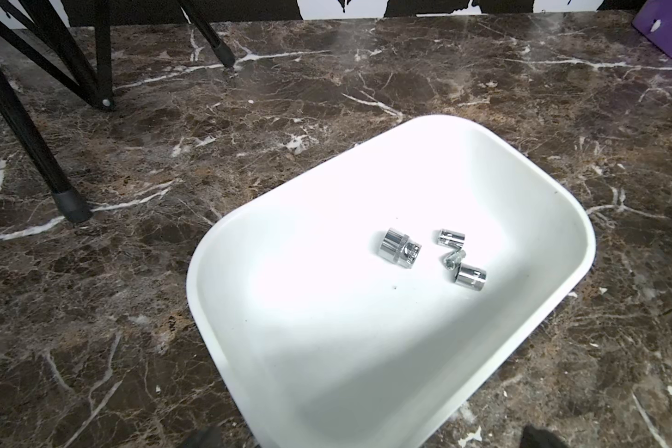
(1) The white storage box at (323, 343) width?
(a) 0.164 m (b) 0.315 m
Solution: (a)
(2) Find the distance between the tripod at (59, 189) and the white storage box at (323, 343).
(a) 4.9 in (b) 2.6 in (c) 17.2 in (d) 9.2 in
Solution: (d)
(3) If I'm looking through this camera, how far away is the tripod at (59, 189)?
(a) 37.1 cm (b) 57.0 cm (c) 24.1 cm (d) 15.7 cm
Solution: (c)
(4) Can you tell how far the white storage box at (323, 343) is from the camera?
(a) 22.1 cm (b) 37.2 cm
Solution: (a)
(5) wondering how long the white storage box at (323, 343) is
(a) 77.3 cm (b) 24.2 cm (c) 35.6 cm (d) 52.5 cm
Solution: (b)
